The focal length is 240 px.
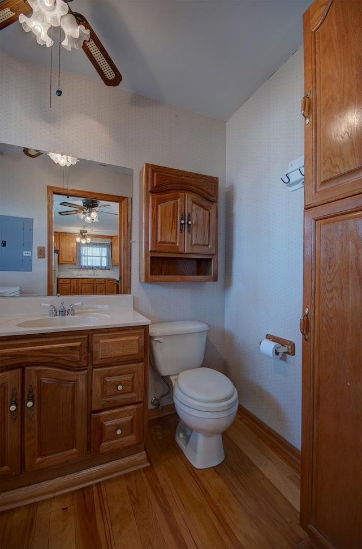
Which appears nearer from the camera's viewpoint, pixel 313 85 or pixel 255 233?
pixel 313 85

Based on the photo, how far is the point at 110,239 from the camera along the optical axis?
183 cm

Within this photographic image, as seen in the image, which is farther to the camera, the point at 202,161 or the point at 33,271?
the point at 202,161

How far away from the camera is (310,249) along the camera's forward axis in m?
0.99

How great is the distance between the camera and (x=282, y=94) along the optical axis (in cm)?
162

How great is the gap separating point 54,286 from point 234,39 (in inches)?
76.2

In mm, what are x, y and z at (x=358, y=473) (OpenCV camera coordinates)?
(591, 664, 801)

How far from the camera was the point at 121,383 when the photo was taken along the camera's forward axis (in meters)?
1.39

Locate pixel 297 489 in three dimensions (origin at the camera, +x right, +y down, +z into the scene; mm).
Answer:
(627, 1151, 1290)

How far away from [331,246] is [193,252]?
1066 mm

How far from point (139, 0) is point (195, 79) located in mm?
592

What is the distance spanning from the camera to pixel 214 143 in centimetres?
217

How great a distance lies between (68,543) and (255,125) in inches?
105

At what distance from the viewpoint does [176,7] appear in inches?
50.4

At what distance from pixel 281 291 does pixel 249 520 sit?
1.21m

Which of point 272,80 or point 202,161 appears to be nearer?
point 272,80

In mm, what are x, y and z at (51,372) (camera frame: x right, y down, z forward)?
(-664, 502, 1233)

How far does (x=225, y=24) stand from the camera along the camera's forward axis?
4.47 feet

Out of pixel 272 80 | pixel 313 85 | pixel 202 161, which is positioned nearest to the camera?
pixel 313 85

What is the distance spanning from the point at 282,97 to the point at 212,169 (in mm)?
719

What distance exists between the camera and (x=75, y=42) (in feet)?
3.68

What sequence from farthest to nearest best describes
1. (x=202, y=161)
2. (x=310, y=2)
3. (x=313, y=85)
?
(x=202, y=161)
(x=310, y=2)
(x=313, y=85)

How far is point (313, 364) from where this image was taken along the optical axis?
38.8 inches
